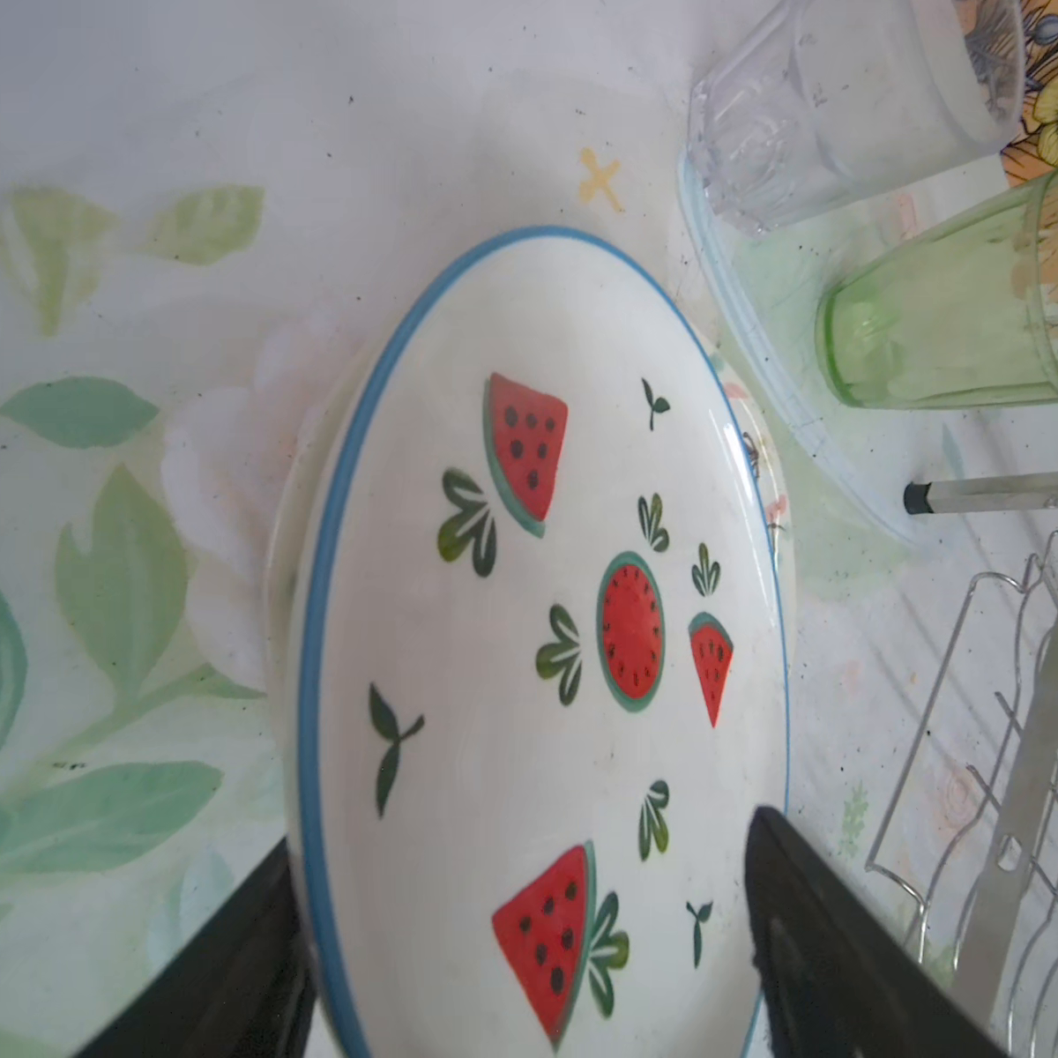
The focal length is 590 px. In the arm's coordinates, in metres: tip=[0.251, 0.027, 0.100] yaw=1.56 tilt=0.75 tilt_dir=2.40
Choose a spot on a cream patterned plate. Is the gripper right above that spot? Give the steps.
Cream patterned plate: pixel (532, 685)
Spot straight below the gripper: (470, 798)
Offset right in the image ≈ 0.021 m
Offset up in the image ≈ 0.016 m
Image right, in the arm's axes = (cos(yaw), sin(yaw)) = (cos(1.56), sin(1.56)) = (0.011, 1.000)
Image up, in the arm's axes = (-sin(yaw), cos(yaw)) = (-1.000, 0.011)
Move = offset right × image right + offset up × image up = 0.021 × (0.011, 1.000) + 0.016 × (-1.000, 0.011) = (-0.016, 0.021) m
New position = tip + move = (0.251, 0.027) + (-0.016, 0.021) = (0.235, 0.048) m
Distance to move = √((-0.016)² + 0.021²) = 0.026 m
Lined up (within 0.02 m)? 0.026 ≥ 0.02, so no
